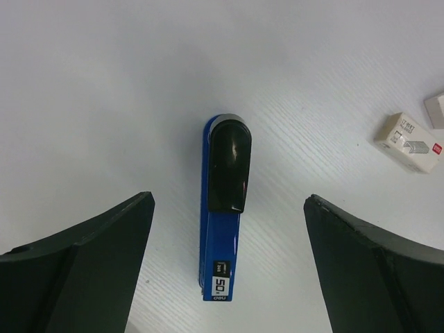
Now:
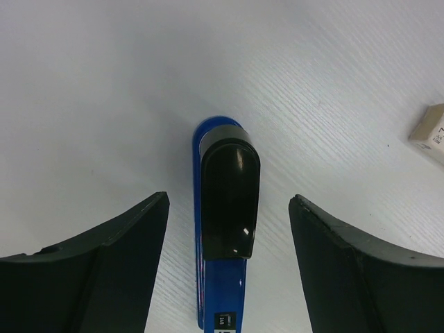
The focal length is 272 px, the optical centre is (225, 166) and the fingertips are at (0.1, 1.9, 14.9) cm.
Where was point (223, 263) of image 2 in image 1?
[220, 215]
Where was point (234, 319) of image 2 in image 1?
[228, 267]
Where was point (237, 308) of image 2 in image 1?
[231, 257]
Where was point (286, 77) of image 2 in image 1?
[277, 88]
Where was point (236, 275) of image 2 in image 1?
[231, 227]
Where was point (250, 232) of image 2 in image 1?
[242, 186]
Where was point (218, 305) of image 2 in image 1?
[216, 253]
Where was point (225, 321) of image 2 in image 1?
[222, 269]
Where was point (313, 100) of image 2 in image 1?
[297, 106]
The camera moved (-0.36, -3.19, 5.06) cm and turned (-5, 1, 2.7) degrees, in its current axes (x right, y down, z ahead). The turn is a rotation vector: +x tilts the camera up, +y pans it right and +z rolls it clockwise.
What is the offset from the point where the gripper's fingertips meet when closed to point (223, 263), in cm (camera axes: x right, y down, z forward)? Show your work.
Match in image 1: (220, 215)
Lens distortion: small
With the camera's turn undone = (220, 215) rotated by (5, -1, -2.7) degrees = (217, 191)
Shift in y = 191 − 263 = -72 px
Pixels from centre = 191 − 166 = 25 px
Depth = (focal length × move down − pixels from centre × move ahead) / shift = (272 × (-3.19) − 25 × 5.06) / (-72) = (-867.68 − 126.5) / (-72) = -994.18 / (-72) = 13.8 cm
Right of the camera = (x − centre x) × depth / focal length = (223 − 225) × 13.8 / 272 = -0.1 cm
Down from the camera = (y − centre y) × depth / focal length = (263 − 166) × 13.8 / 272 = 4.9 cm
Offset = (right, down, depth) − fingertips = (-0.1, 4.9, 13.8) − (0.1, 1.9, 14.9) = (-0.2, 3.0, -1.1) cm
Is that point where the fingertips would close? maybe
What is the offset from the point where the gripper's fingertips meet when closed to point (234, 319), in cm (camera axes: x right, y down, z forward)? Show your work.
Match in image 1: (228, 267)
Lens distortion: small
With the camera's turn undone = (228, 267) rotated by (5, -1, -2.7) degrees = (227, 241)
Shift in y = 241 − 319 = -78 px
Pixels from centre = 241 − 166 = 75 px
Depth = (focal length × move down − pixels from centre × move ahead) / shift = (272 × (-3.19) − 75 × 5.06) / (-78) = (-867.68 − 379.5) / (-78) = -1247.18 / (-78) = 16.0 cm
Right of the camera = (x − centre x) × depth / focal length = (234 − 225) × 16.0 / 272 = 0.5 cm
Down from the camera = (y − centre y) × depth / focal length = (319 − 166) × 16.0 / 272 = 9.0 cm
Offset = (right, down, depth) − fingertips = (0.5, 9.0, 16.0) − (0.1, 1.9, 14.9) = (0.4, 7.1, 1.1) cm
Is that point where the fingertips would close? no
